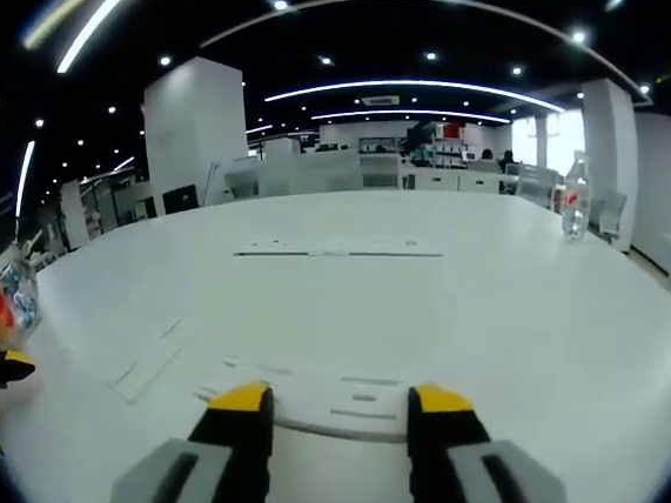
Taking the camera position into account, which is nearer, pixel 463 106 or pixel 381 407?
pixel 381 407

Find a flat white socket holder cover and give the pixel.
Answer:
(326, 395)

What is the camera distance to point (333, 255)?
0.320m

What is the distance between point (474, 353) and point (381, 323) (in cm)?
7.5

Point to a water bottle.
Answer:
(575,199)

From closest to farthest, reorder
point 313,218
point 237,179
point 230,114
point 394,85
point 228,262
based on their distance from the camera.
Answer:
1. point 228,262
2. point 313,218
3. point 237,179
4. point 230,114
5. point 394,85

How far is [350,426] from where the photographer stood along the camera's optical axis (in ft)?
0.339

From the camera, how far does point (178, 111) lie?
6.844 ft

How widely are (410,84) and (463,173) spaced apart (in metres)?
3.506

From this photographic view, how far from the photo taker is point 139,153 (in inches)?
125.88

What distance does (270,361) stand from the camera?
6.03 inches

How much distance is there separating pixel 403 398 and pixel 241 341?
0.417ft

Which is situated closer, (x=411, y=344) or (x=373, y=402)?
(x=373, y=402)

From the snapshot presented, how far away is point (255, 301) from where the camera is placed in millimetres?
230

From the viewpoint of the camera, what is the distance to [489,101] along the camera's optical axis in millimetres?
4180

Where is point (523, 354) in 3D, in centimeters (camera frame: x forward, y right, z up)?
(12.5, 13.2, -6.9)

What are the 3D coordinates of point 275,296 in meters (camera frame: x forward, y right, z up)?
(0.235, -0.059, -0.044)

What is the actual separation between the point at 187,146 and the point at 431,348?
298.1 cm

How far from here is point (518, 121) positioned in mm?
4304
